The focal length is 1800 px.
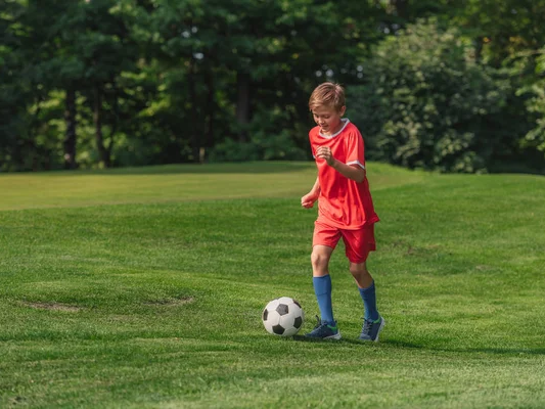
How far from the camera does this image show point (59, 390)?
11456 millimetres

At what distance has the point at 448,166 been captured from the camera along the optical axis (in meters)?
70.2

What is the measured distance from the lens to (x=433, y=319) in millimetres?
20998

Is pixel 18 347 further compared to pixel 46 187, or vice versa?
pixel 46 187

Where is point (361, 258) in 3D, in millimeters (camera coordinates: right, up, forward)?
(797, -481, 16162)

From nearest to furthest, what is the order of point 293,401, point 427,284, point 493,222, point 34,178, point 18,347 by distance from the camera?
point 293,401 < point 18,347 < point 427,284 < point 493,222 < point 34,178

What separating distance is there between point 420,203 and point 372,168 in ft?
53.4

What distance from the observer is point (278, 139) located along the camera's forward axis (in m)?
79.4

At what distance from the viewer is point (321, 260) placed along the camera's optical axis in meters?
16.1

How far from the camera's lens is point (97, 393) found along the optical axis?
1123cm

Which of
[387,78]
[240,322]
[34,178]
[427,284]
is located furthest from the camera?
[387,78]

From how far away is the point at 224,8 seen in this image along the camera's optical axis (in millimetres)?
78876

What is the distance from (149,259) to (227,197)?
1020 cm

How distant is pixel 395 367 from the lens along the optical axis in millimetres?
13482

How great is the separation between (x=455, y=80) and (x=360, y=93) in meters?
4.29

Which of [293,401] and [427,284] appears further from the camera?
[427,284]

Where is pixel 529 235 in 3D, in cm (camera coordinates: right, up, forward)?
(502, -61, 3528)

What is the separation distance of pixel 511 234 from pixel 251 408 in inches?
1007

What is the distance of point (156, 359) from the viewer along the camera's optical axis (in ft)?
43.5

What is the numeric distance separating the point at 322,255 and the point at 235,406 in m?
5.78

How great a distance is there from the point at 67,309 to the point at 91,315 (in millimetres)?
499

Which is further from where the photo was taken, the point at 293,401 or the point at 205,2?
the point at 205,2

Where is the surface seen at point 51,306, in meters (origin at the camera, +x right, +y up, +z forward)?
(-2.20, -1.01, 17.96)
